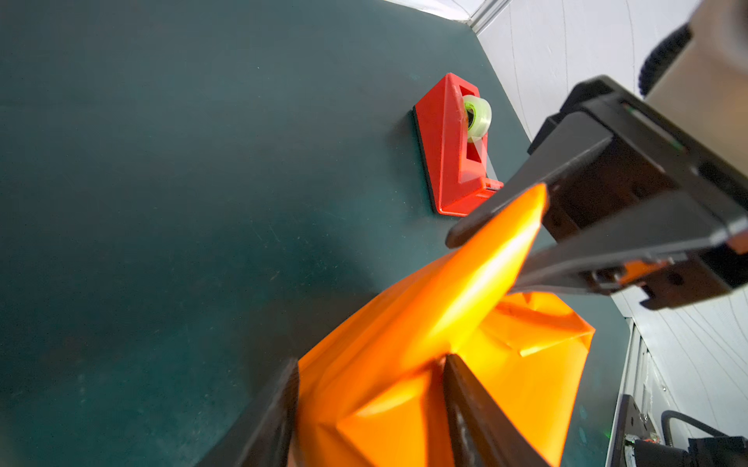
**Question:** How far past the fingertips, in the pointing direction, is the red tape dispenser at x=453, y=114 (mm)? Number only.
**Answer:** 270

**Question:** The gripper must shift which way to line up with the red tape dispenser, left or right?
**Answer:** right

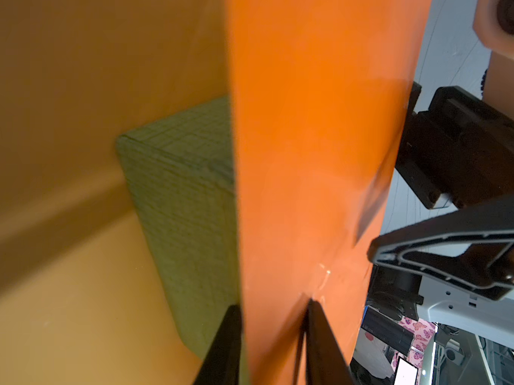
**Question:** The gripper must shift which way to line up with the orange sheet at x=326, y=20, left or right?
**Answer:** right

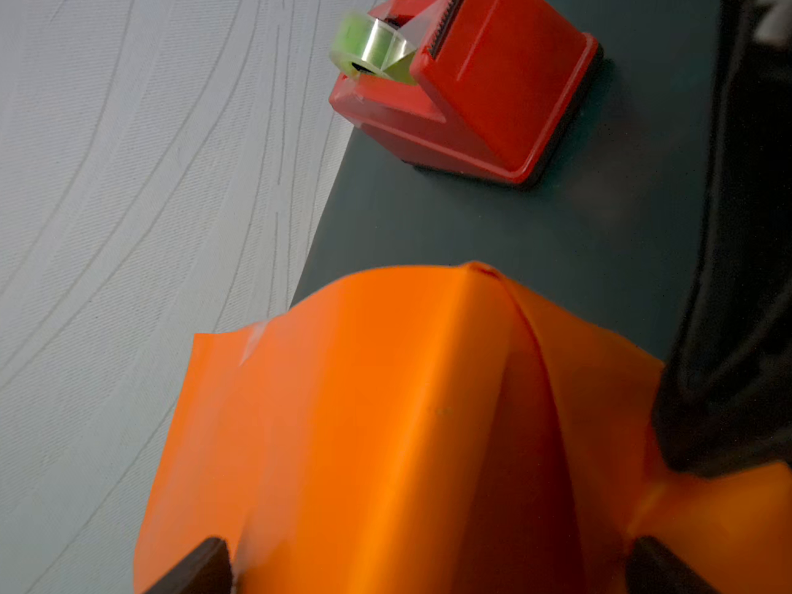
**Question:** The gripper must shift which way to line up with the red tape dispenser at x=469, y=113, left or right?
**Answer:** right

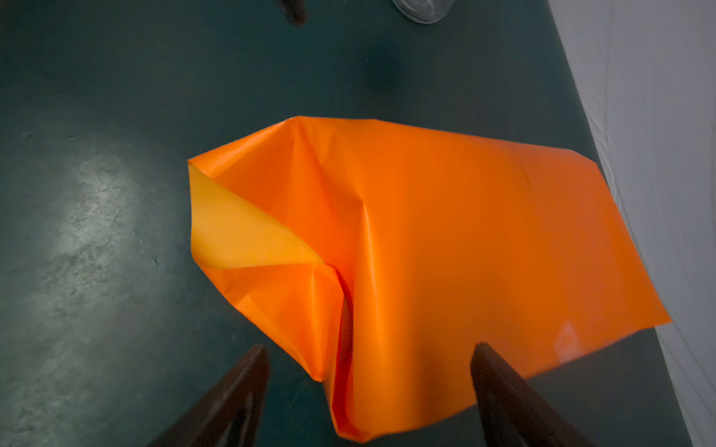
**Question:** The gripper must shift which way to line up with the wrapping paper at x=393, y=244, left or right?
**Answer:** right

